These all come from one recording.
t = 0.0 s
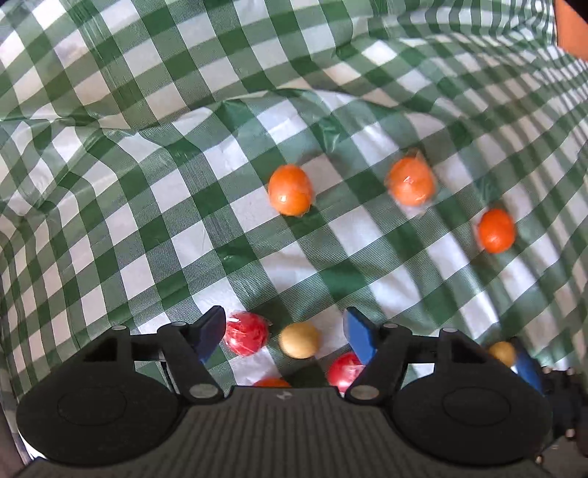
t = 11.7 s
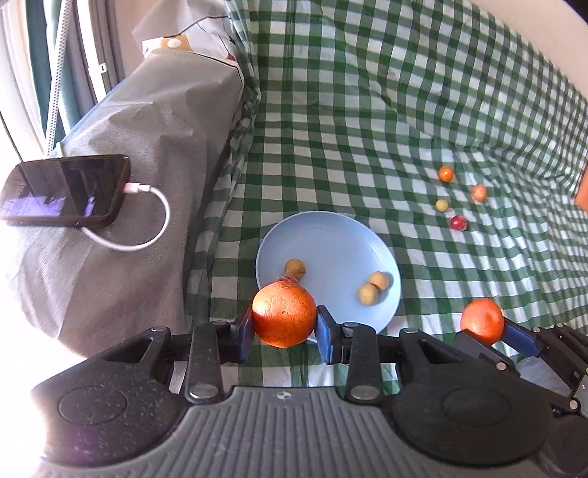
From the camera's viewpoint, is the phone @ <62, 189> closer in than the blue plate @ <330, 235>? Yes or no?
yes
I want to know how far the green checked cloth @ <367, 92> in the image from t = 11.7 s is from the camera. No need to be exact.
about 54 centimetres
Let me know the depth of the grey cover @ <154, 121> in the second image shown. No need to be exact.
about 27 centimetres
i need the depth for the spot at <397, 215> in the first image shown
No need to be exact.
about 21 centimetres
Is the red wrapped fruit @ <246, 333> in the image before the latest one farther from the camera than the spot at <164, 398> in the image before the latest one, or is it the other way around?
the red wrapped fruit @ <246, 333> in the image before the latest one
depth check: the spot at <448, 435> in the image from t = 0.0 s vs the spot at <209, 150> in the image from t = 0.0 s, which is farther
the spot at <209, 150> in the image from t = 0.0 s
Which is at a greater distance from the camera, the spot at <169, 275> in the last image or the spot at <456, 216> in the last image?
the spot at <456, 216> in the last image
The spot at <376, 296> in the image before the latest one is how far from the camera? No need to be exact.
about 19 centimetres
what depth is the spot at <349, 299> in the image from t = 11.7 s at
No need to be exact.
about 35 centimetres
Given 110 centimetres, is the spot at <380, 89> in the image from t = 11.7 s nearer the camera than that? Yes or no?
yes
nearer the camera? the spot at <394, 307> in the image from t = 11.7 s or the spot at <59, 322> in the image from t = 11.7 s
the spot at <59, 322> in the image from t = 11.7 s
